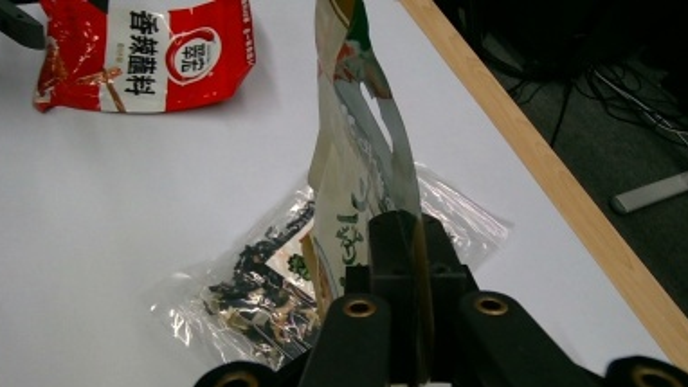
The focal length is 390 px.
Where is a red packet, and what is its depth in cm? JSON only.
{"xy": [139, 60], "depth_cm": 40.9}
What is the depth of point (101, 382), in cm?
27.4
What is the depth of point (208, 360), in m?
0.29
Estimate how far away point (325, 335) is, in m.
0.06
